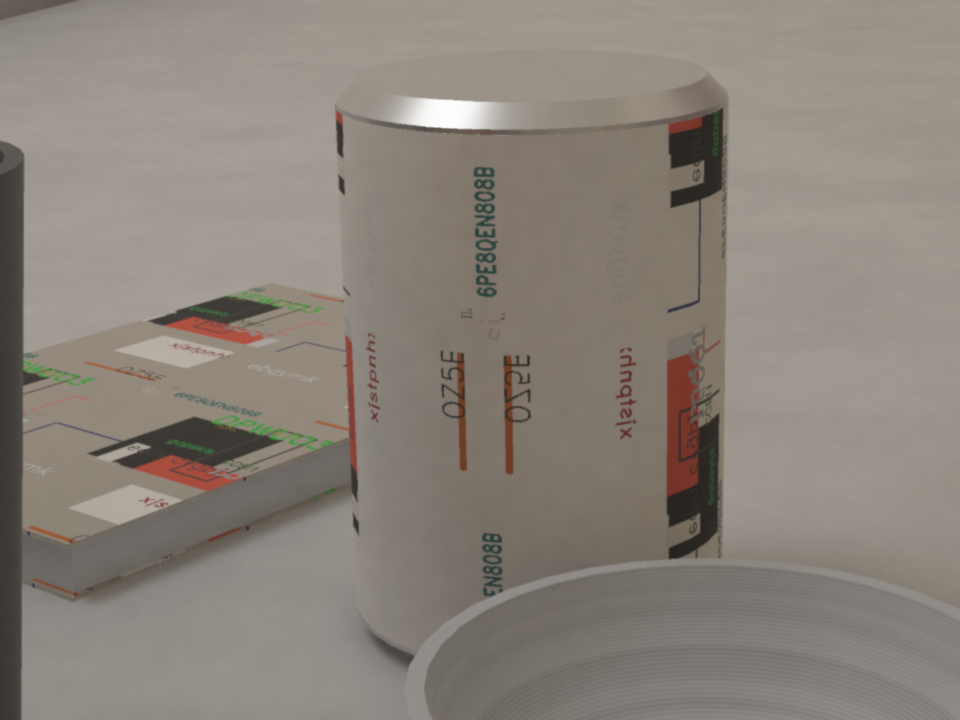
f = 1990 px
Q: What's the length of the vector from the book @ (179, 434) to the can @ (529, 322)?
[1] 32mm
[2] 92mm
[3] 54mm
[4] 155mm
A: [4]
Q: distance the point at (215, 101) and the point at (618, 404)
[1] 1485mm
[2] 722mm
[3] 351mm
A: [2]
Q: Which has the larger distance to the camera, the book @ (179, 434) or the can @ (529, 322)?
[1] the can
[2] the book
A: [2]
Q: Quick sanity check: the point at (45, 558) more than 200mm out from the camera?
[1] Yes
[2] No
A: [1]
